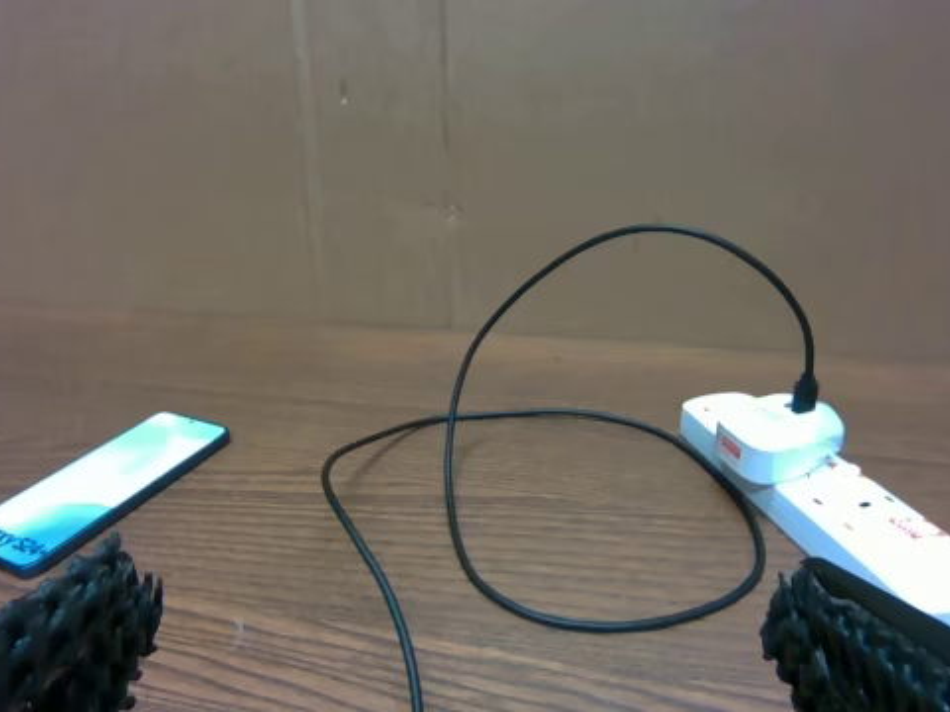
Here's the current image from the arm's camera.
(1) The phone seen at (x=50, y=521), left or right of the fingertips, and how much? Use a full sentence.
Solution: To line the gripper up with the phone seen at (x=50, y=521), it needs to move 26cm to the left.
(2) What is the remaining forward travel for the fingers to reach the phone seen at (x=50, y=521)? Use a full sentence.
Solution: For the fingertips to be even with the phone seen at (x=50, y=521), the arm must advance 24cm.
